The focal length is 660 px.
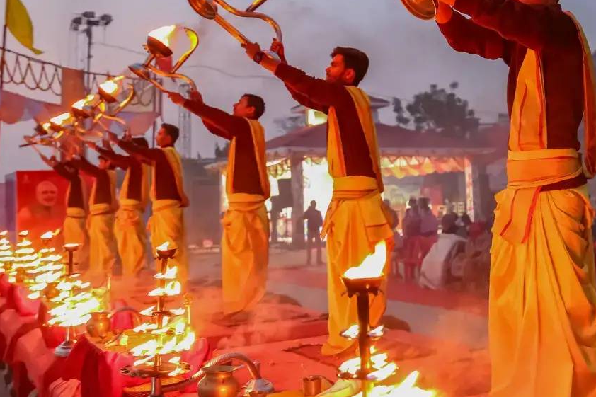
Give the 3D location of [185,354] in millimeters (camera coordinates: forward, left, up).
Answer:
(3633, 580, -811)

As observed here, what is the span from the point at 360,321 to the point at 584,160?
1.55 m

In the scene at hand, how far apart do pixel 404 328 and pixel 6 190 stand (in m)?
10.1

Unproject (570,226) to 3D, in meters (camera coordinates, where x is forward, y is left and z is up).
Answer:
(2.49, -1.07, -0.11)

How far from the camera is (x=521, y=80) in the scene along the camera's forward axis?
2.61 meters

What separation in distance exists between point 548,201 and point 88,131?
7116 millimetres

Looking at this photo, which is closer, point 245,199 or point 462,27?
point 462,27

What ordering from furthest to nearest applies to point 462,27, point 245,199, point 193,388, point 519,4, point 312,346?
point 245,199
point 312,346
point 193,388
point 462,27
point 519,4

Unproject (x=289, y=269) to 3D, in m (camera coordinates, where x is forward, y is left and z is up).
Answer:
(14.79, 0.16, -1.56)

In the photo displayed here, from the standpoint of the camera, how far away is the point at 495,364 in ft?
8.73

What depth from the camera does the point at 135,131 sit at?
13281 mm

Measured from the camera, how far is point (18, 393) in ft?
17.9

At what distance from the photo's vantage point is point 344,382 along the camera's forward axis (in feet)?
7.42

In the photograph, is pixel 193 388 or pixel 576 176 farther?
pixel 193 388

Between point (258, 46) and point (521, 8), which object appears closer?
point (521, 8)

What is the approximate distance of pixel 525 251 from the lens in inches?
101

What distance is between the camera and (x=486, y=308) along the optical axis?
877 cm

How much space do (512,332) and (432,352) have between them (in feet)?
5.84

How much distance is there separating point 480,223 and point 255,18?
7.09m

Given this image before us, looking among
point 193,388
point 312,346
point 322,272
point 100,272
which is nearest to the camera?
point 193,388

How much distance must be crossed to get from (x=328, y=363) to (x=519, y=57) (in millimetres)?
2350

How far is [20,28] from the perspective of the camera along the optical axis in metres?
12.0

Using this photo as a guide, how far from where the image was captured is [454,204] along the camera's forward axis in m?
18.8
